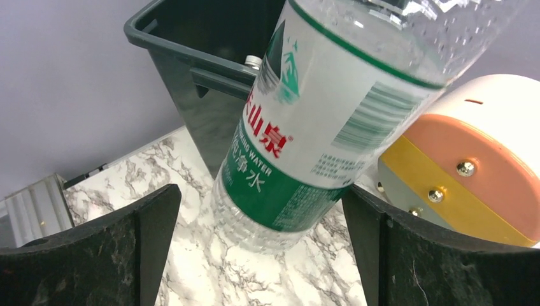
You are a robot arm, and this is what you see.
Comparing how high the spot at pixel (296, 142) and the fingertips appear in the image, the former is higher.
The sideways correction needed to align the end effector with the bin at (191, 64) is 3 inches to the left.
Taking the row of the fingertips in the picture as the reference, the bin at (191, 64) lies above it.
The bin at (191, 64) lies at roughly 11 inches from the camera.
